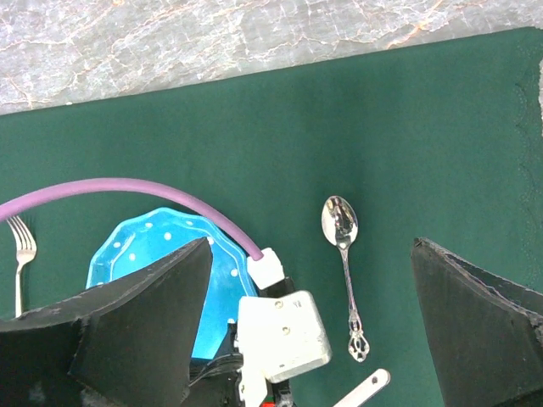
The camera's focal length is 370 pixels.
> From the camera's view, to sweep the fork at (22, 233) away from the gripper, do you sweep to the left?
Yes.
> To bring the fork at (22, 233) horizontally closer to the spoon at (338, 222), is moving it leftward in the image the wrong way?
Yes.
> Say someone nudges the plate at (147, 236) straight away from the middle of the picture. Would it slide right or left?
Left.
